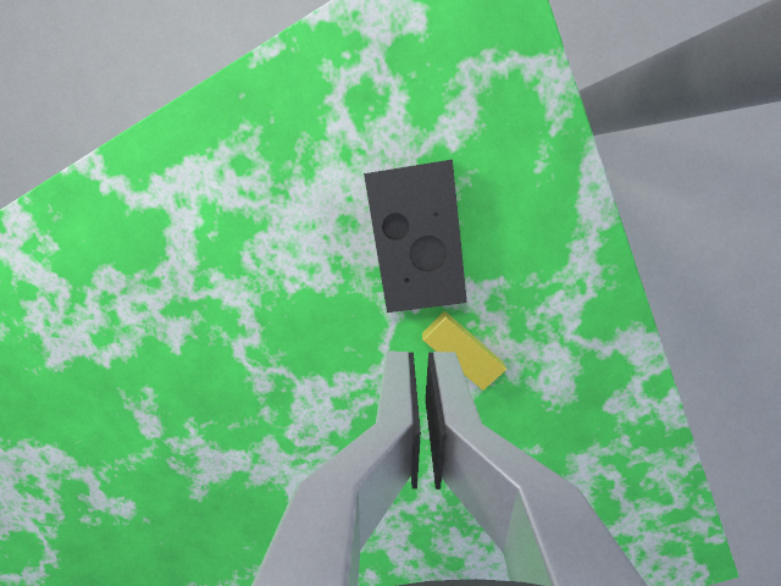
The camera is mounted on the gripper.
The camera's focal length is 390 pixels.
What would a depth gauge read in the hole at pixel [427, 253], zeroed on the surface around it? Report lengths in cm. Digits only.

0.7

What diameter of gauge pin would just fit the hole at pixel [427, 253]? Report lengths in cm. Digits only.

3.4

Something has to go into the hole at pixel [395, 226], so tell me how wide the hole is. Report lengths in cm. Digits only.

2.5

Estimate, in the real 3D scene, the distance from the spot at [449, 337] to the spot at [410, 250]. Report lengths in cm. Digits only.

9.8

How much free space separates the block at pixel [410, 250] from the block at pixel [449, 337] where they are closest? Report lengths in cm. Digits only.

1.4

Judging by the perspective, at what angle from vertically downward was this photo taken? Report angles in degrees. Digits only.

18

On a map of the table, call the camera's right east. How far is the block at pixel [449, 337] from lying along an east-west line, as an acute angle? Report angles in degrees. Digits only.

41

